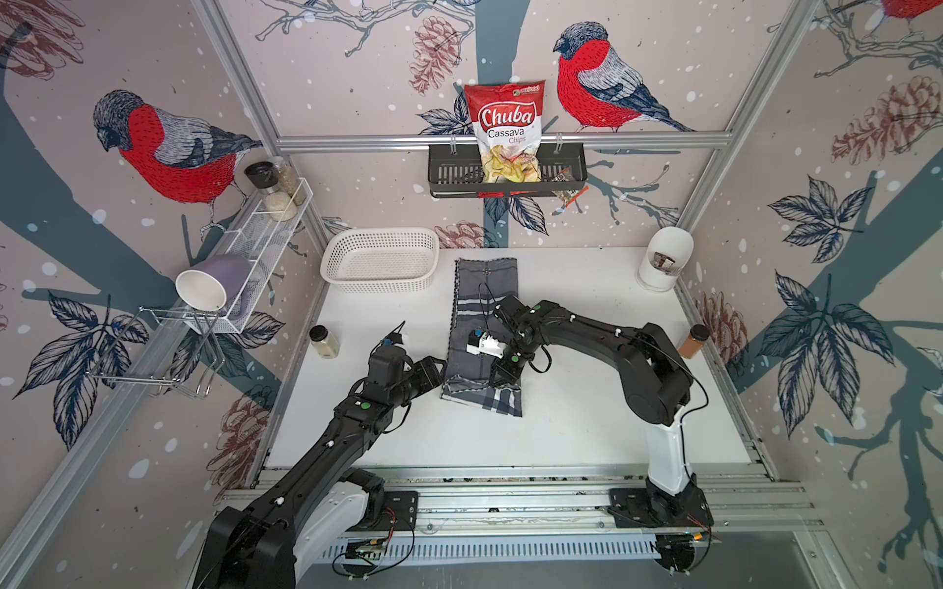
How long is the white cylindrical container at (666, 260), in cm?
20.1
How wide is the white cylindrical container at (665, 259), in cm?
11.7
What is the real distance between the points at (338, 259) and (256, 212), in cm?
36.3
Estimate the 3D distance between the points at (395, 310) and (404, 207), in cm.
33.2
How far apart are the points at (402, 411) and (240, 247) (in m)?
0.51
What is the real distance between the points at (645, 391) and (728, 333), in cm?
66.0
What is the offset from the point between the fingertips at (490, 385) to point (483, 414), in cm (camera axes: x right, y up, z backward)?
-1.8, -7.2, -0.3
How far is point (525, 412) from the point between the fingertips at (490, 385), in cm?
11.1
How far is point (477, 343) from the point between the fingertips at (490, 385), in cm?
12.7
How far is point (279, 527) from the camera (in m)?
0.41
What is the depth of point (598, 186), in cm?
111.3
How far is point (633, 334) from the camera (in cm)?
55.7
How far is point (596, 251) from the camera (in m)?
1.25
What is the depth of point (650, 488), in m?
0.67
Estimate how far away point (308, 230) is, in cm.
115.3
